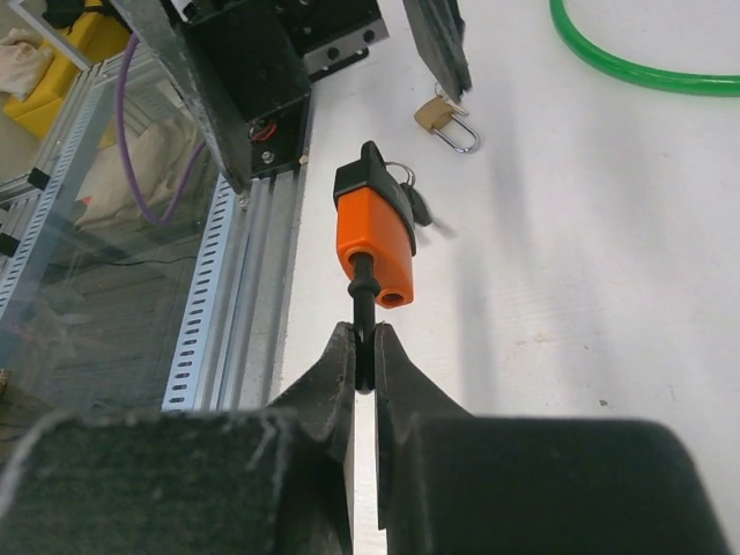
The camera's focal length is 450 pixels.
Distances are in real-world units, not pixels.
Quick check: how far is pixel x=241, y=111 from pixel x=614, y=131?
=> 27.9 centimetres
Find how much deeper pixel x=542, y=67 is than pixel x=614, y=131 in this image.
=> 5.8 centimetres
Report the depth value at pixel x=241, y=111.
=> 22.7 centimetres
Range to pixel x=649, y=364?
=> 26.4 centimetres
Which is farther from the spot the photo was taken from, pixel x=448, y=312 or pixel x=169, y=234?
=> pixel x=169, y=234
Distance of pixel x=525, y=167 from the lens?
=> 36.1 centimetres
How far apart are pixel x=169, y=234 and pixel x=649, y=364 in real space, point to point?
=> 52.0 centimetres
